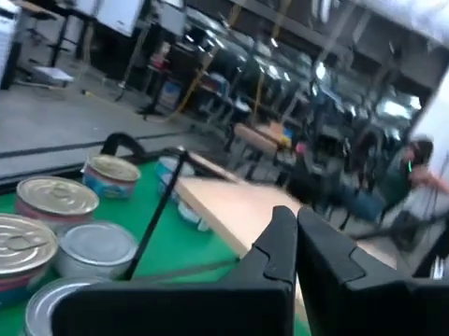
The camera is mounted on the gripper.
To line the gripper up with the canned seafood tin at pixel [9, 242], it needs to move 247 millimeters left.
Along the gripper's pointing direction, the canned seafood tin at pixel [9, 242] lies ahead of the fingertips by 140 millimeters.
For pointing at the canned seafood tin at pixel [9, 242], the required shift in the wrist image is down.
